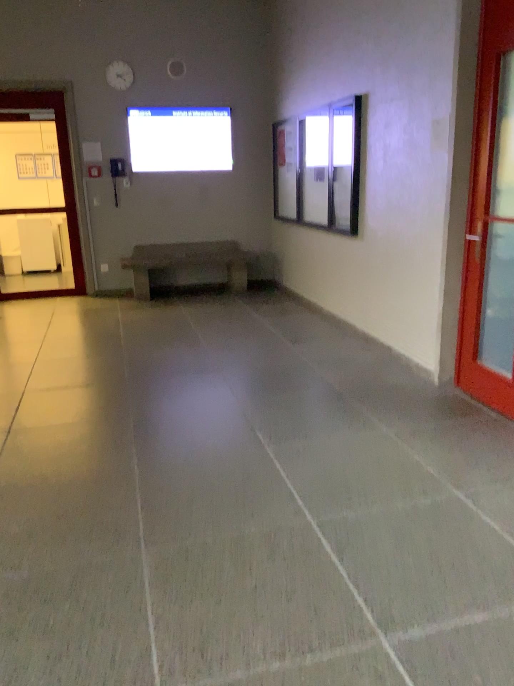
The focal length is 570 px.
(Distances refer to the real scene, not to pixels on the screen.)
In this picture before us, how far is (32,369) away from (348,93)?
3432 mm

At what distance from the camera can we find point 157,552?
219 centimetres

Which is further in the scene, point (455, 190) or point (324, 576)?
point (455, 190)

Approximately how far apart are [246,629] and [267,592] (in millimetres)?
183

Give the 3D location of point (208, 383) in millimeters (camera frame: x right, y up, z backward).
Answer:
(-327, -332, -3947)

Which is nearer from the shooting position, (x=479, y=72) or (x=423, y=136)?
(x=479, y=72)

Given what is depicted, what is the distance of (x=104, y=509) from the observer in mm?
2484

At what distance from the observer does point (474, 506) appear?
2396 millimetres

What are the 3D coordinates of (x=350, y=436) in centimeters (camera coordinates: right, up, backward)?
(52, -55, -310)

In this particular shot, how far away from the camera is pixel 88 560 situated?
215cm

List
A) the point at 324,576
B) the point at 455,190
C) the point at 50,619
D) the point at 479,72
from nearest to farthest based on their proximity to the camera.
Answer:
the point at 50,619, the point at 324,576, the point at 479,72, the point at 455,190

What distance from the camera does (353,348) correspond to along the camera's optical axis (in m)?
4.64

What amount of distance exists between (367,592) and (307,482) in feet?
2.43

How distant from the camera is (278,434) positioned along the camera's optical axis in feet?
10.3

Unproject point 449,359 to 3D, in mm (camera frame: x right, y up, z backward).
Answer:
(1247, -152, -3650)

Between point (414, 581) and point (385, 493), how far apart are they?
57 centimetres

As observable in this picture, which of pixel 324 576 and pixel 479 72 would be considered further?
pixel 479 72

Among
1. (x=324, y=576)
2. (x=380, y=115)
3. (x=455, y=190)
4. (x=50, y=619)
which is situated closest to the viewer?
(x=50, y=619)

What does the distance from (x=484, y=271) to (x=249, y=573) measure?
7.61 ft

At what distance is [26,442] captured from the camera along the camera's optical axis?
10.3 ft

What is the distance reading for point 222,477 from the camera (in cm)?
272

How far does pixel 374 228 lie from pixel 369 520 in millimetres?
2799

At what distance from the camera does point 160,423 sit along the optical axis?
10.9 feet
